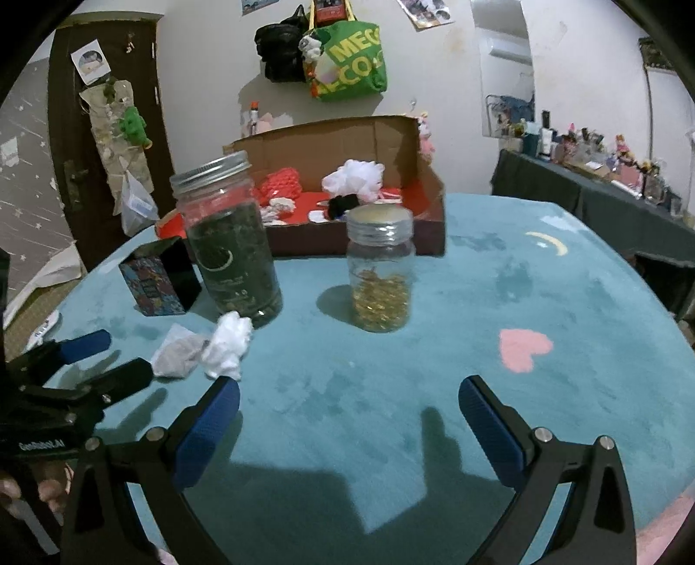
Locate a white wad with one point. [227, 346]
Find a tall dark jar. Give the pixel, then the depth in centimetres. [230, 239], 15.4 cm
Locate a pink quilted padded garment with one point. No pink quilted padded garment in view, so I can't say.
